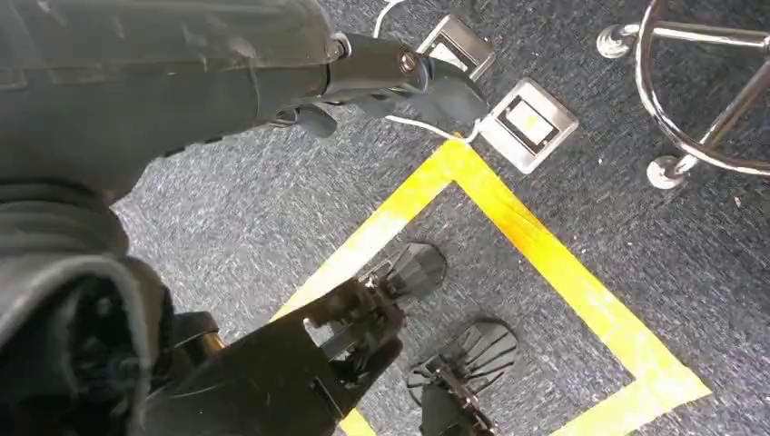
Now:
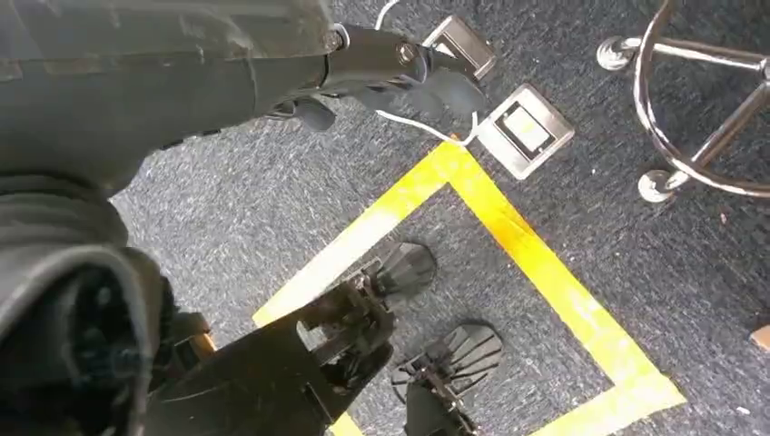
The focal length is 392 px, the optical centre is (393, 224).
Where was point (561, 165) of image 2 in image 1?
[567, 157]
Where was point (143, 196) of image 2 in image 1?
[155, 210]
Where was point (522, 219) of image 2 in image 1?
[530, 213]
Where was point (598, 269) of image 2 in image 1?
[611, 260]
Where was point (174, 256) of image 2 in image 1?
[187, 268]
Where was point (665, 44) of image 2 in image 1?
[664, 27]
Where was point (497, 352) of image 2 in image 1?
[512, 350]
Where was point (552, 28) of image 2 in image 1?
[550, 21]
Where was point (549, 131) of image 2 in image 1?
[553, 123]
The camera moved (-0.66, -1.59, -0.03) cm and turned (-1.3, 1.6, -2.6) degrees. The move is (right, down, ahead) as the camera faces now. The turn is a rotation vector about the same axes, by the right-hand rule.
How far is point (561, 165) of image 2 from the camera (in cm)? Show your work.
In image 1: (567, 157)
Lens distortion: small
With the camera's turn undone = (567, 157) rotated by (1.3, -1.6, 2.6) degrees = (558, 156)
Parallax in y = 156 − 165 = -9 px, too small to triangulate
Depth by eye ≈ 69.1 cm
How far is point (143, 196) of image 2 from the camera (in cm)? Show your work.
In image 1: (155, 210)
Lens distortion: small
With the camera's turn undone = (155, 210) rotated by (1.3, -1.6, 2.6) degrees = (141, 190)
Parallax in y = 190 − 196 = -6 px, too small to triangulate
Depth by eye ≈ 101.8 cm
